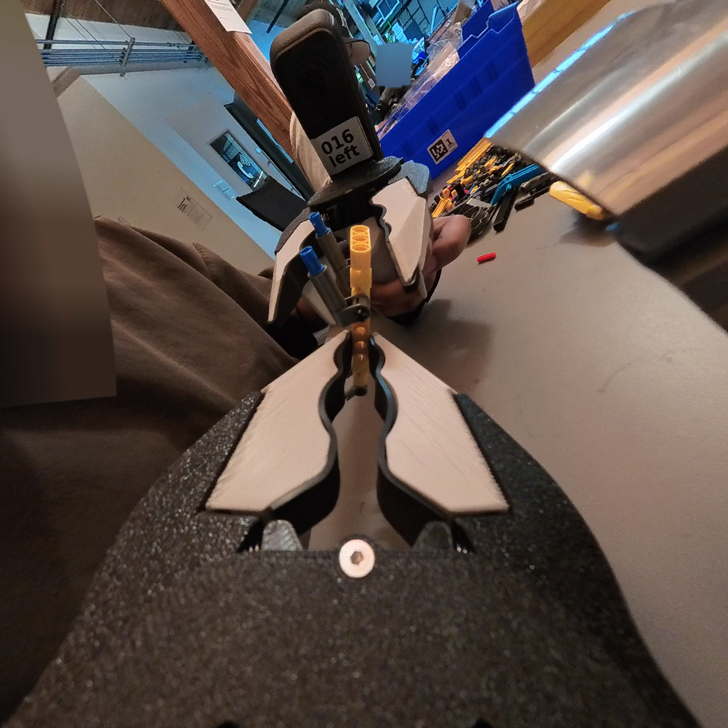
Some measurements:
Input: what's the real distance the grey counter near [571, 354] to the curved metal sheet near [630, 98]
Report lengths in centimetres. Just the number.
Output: 14.3
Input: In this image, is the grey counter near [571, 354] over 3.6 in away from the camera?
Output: yes
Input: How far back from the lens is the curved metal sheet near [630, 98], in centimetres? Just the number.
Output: 4.2
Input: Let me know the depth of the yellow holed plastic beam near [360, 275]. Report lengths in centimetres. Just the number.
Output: 11.2
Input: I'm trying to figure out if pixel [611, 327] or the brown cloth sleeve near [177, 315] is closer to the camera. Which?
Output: pixel [611, 327]
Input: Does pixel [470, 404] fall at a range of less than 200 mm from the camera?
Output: yes
